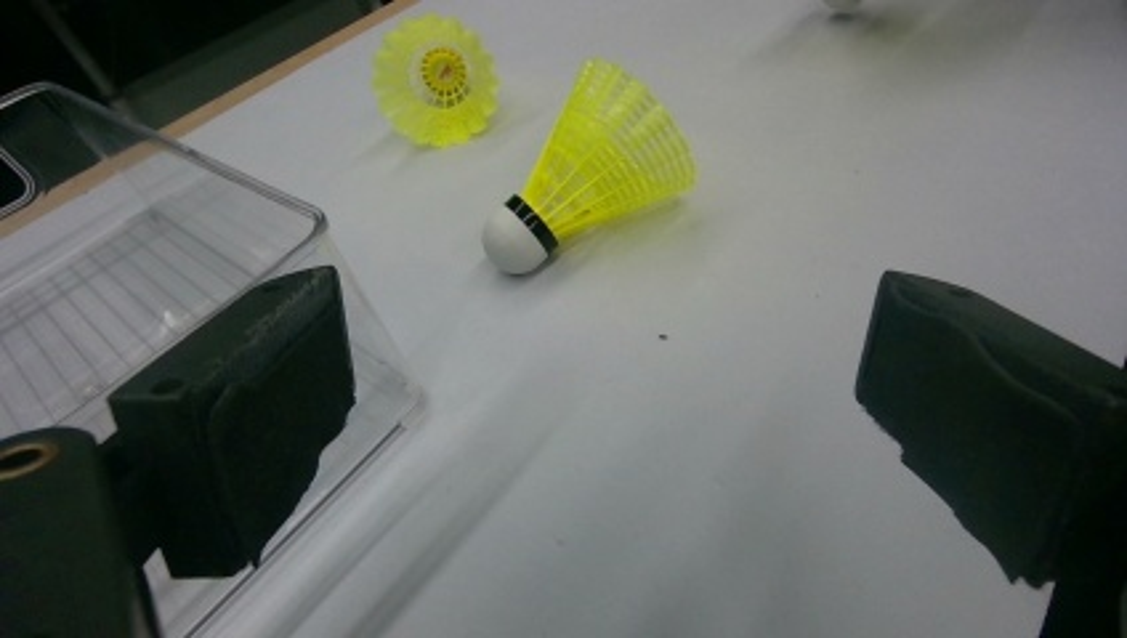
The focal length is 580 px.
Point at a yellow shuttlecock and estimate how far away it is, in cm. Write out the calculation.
Pixel: (431, 65)
Endpoints: (383, 113), (482, 51)
Size in the image = sqrt((482 - 383)**2 + (113 - 51)**2) = 117 px
Physical size ~ 6.2 cm
Depth = focal length * physical size / size in the image = 580 * 6.2 / 117 = 30.7 cm
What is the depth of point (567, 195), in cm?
21.7
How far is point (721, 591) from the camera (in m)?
0.140
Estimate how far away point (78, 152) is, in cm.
30.7
